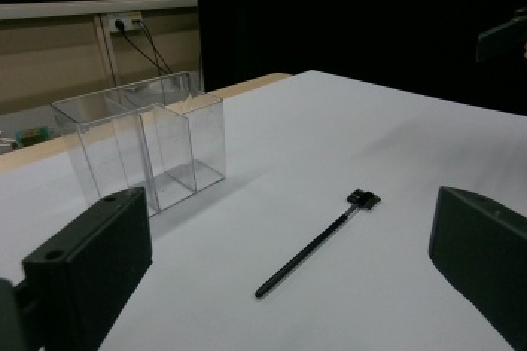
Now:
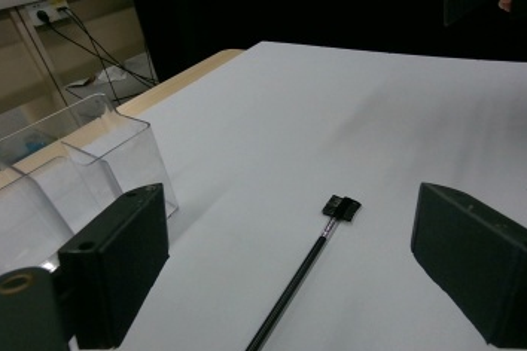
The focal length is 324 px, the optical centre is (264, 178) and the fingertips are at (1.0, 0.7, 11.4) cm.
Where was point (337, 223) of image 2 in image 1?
[358, 209]
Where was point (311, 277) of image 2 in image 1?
[331, 243]
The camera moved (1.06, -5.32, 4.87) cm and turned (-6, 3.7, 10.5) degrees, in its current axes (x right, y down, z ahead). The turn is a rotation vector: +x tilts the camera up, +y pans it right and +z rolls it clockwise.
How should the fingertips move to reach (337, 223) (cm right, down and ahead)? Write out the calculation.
In image 1: (358, 209)
Lens distortion: small
Without the rotation = (358, 209) rotated by (6, -3.7, -10.5) degrees = (337, 160)
Parallax in y = 160 - 223 = -63 px
Pixels from centre = 160 - 178 = -18 px
Depth = (focal length * move down - pixels from centre * move ahead) / parallax = (324 * (-5.32) - (-18) * 4.87) / (-63) = (-1723.68 - (-87.66)) / (-63) = -1636.02 / (-63) = 26.0 cm
Right of the camera = (x - centre x) * depth / focal length = (337 - 264) * 26.0 / 324 = 5.9 cm
Down from the camera = (y - centre y) * depth / focal length = (223 - 178) * 26.0 / 324 = 3.6 cm
From the fingertips = (right, down, depth) - fingertips = (5.9, 3.6, 26.0) - (1.0, 0.7, 11.4) = (4.9, 2.9, 14.6) cm
Is that point where the fingertips would close? no
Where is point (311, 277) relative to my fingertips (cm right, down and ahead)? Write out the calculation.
In image 1: (331, 243)
Lens distortion: small
Without the rotation = (331, 243) rotated by (6, -3.7, -10.5) degrees = (316, 197)
Parallax in y = 197 - 277 = -80 px
Pixels from centre = 197 - 178 = 19 px
Depth = (focal length * move down - pixels from centre * move ahead) / parallax = (324 * (-5.32) - 19 * 4.87) / (-80) = (-1723.68 - 92.53) / (-80) = -1816.21 / (-80) = 22.7 cm
Right of the camera = (x - centre x) * depth / focal length = (311 - 264) * 22.7 / 324 = 3.3 cm
Down from the camera = (y - centre y) * depth / focal length = (277 - 178) * 22.7 / 324 = 6.9 cm
From the fingertips = (right, down, depth) - fingertips = (3.3, 6.9, 22.7) - (1.0, 0.7, 11.4) = (2.3, 6.2, 11.3) cm
Is that point where the fingertips would close? no
